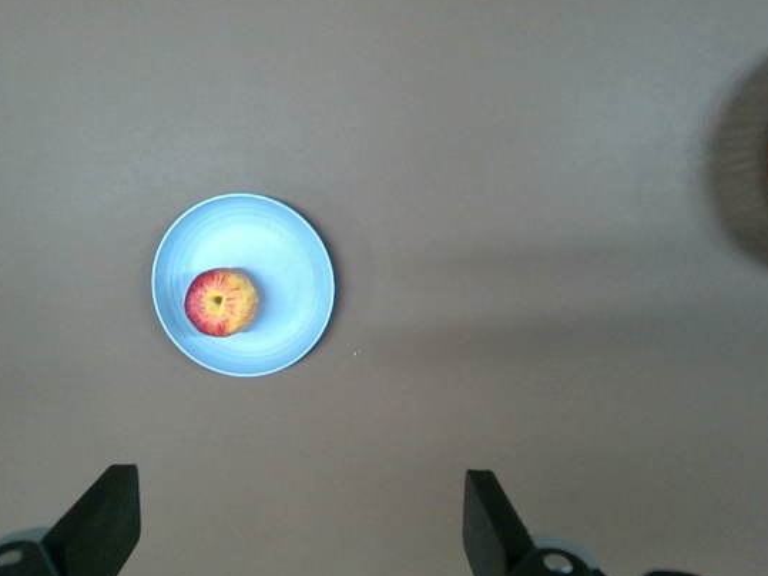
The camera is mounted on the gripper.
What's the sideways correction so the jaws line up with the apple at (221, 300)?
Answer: Left by 109 mm
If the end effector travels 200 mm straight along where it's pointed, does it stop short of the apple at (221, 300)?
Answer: Yes
